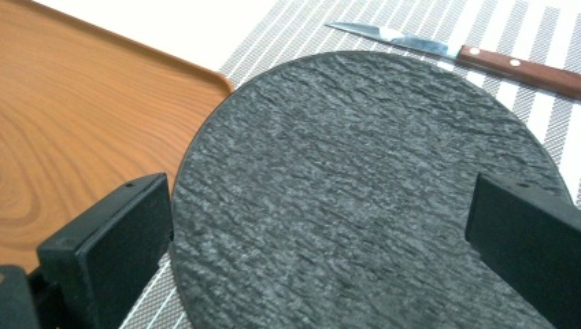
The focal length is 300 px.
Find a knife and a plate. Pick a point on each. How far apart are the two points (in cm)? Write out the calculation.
Knife: at (480, 58), depth ~ 21.1 cm
Plate: at (363, 178), depth ~ 17.3 cm
Difference in the image plane ~ 12.5 cm
Depth difference = 21.1 - 17.3 = 3.8 cm
Straight-line distance = sqrt(difference in the image plane**2 + depth difference**2) = sqrt(12.5**2 + 3.8**2) = 13.1 cm
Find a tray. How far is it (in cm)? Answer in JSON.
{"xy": [82, 117], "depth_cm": 22.5}
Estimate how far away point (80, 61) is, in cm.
25.4
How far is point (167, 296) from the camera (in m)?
0.17
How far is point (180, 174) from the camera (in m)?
0.17
